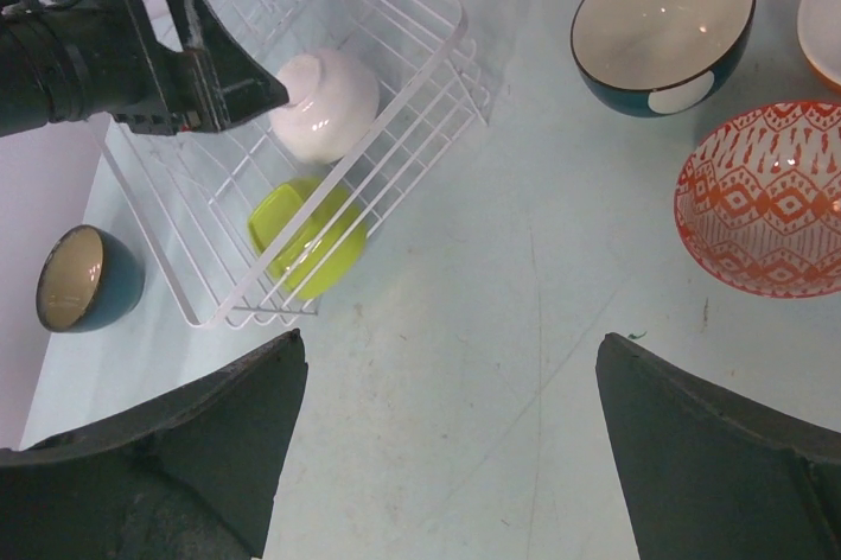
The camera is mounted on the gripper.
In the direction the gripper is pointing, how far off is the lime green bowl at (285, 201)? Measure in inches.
Approximately 9.7 inches.
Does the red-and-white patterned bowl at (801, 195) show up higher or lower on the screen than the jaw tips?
The red-and-white patterned bowl at (801, 195) is higher in the image.
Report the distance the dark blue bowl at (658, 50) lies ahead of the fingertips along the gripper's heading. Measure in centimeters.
Around 29.5 centimeters to go.
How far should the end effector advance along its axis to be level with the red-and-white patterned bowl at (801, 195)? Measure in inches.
The red-and-white patterned bowl at (801, 195): 6.2 inches.
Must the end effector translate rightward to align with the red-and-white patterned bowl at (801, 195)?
yes
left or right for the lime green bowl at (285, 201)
Pretty sure it's left.
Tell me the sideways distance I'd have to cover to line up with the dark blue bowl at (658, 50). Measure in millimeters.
Estimate: 155 millimeters to the right.
